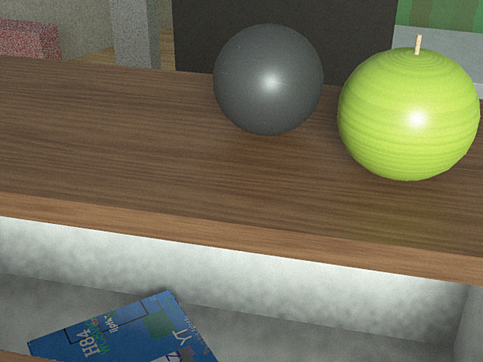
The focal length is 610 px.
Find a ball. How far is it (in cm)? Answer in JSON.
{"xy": [268, 79], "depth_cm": 33.8}
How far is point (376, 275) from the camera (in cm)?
41.0
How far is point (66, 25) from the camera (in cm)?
380.5
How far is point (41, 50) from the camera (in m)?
2.888
